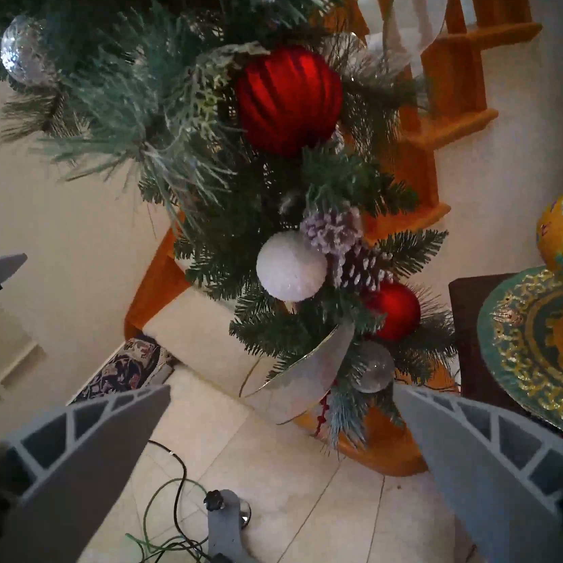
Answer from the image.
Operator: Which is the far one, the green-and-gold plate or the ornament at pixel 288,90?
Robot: The green-and-gold plate.
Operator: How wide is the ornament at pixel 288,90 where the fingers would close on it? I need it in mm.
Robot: 74 mm.
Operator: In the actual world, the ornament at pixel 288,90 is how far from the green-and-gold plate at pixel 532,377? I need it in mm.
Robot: 342 mm.
